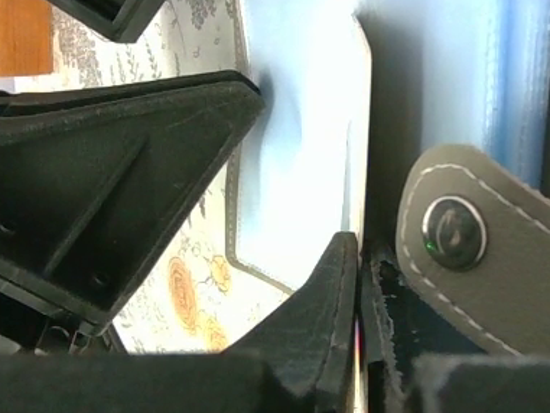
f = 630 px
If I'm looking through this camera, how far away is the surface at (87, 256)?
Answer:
around 19.7 cm
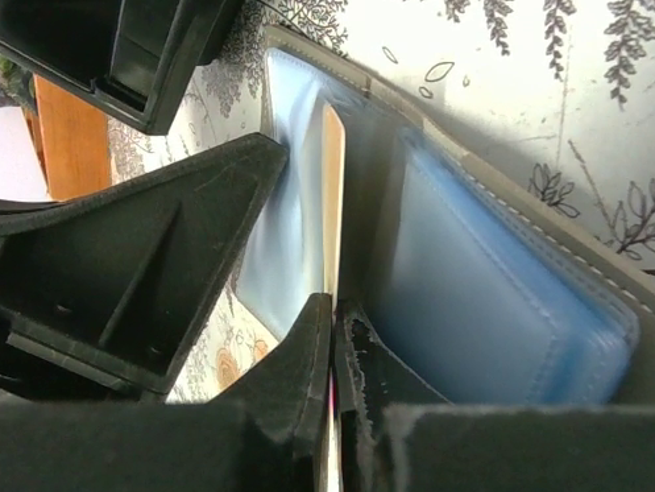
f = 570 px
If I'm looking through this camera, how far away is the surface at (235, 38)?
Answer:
around 21.1 cm
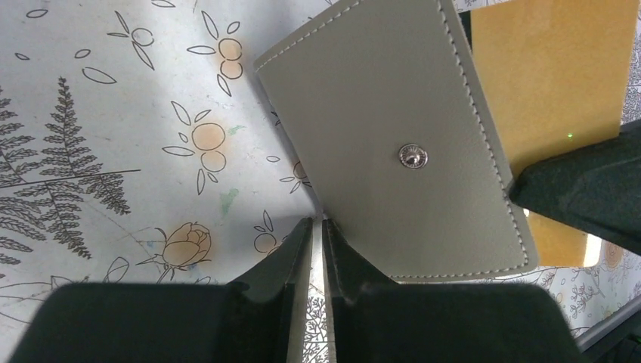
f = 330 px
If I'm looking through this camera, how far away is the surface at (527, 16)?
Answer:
around 8.0 cm
